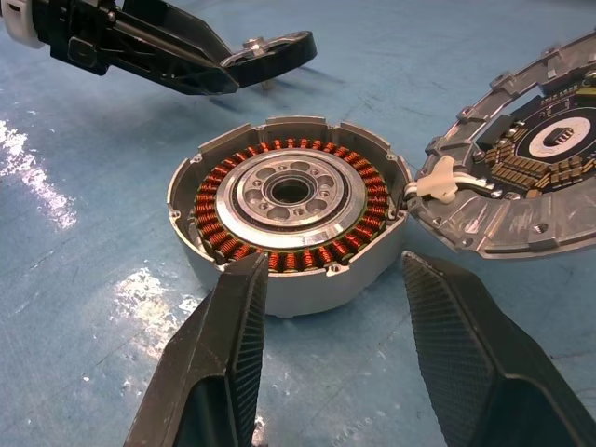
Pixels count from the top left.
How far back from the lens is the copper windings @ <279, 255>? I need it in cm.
13.2 cm
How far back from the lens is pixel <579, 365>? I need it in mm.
125 mm
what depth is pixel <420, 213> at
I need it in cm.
12.8 cm
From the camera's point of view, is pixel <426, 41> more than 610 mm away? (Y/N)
N
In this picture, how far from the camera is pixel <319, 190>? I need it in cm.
15.2 cm
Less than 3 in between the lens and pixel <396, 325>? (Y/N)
N
